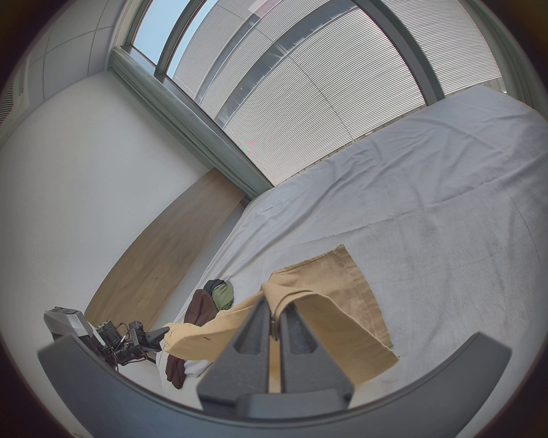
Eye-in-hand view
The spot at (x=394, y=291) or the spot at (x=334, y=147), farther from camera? spot at (x=334, y=147)
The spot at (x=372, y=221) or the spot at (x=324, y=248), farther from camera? spot at (x=324, y=248)
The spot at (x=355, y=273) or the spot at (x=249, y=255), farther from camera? spot at (x=249, y=255)
